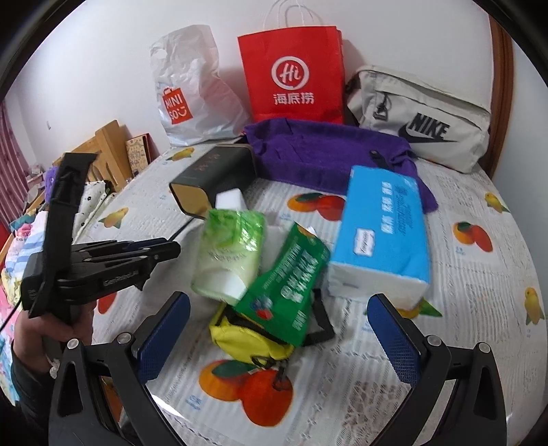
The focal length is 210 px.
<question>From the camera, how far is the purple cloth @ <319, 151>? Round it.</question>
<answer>The depth is 15 in.</answer>
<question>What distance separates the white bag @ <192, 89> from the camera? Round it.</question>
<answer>The white bag @ <192, 89> sits about 15 in away.</answer>
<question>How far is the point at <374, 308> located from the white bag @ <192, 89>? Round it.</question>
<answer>It's about 20 in.</answer>
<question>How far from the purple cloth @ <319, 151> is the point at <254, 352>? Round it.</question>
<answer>Around 15 in.</answer>
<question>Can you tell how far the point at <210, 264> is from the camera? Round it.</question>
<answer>About 6 in.</answer>
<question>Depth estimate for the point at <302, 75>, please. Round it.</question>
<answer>15 in.</answer>
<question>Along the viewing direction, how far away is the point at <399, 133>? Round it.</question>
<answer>I'd say 14 in.</answer>
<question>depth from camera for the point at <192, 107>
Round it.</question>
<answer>It's 16 in away.</answer>
